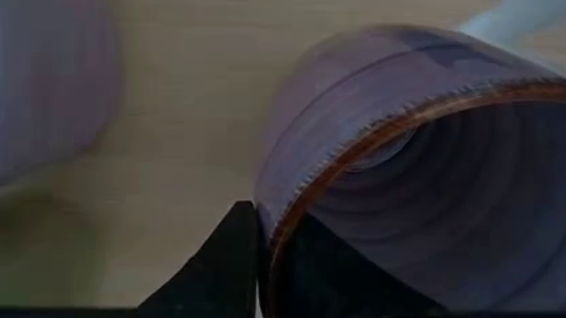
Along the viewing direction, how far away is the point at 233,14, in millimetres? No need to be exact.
217
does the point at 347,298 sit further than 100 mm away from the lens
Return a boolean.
False
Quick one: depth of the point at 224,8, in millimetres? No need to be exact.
215
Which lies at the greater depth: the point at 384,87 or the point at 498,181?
point at 498,181
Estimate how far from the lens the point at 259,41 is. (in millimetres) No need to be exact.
221
